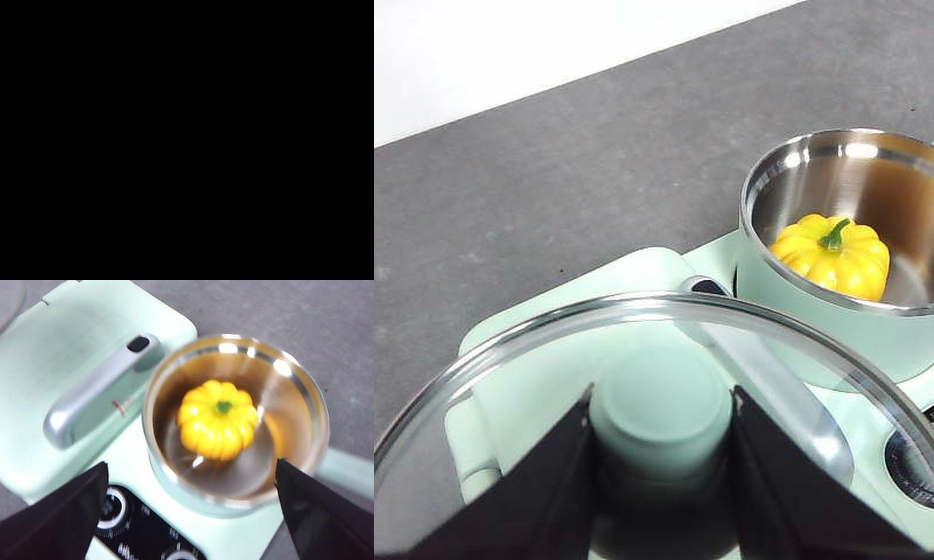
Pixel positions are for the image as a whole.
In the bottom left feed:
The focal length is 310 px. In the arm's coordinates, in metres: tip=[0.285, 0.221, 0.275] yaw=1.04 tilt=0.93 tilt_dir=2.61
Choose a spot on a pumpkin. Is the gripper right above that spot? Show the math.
Pumpkin: pixel (217, 418)
Going straight down, the gripper lands at: (187, 539)
Gap right in the picture ≈ 0.027 m
Gap up in the picture ≈ 0.097 m
Picture right, in the arm's axes = (cos(yaw), sin(yaw)) = (cos(1.04), sin(1.04)) = (0.506, 0.862)
Picture up, in the arm's axes = (-sin(yaw), cos(yaw)) = (-0.862, 0.506)
Move = gap right * picture right + gap up * picture up = 0.027 * (0.506, 0.862) + 0.097 * (-0.862, 0.506) = (-0.070, 0.072) m
Target = tip + move = (0.285, 0.221) + (-0.070, 0.072) = (0.215, 0.293) m
Distance to move = sqrt((-0.070)^2 + 0.072^2) = 0.100 m
Lined up (within 0.02 m)? 0.100 >= 0.02, so no
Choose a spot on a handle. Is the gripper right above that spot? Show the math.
Handle: pixel (96, 394)
Going straight down, the gripper lands at: (187, 539)
Gap right in the picture ≈ -0.083 m
Gap up in the picture ≈ 0.106 m
Picture right, in the arm's axes = (cos(yaw), sin(yaw)) = (cos(1.04), sin(1.04)) = (0.506, 0.862)
Picture up, in the arm's axes = (-sin(yaw), cos(yaw)) = (-0.862, 0.506)
Move = gap right * picture right + gap up * picture up = -0.083 * (0.506, 0.862) + 0.106 * (-0.862, 0.506) = (-0.133, -0.018) m
Target = tip + move = (0.285, 0.221) + (-0.133, -0.018) = (0.152, 0.203) m
Distance to move = sqrt((-0.133)^2 + (-0.018)^2) = 0.134 m
Lined up (within 0.02 m)? 0.134 >= 0.02, so no
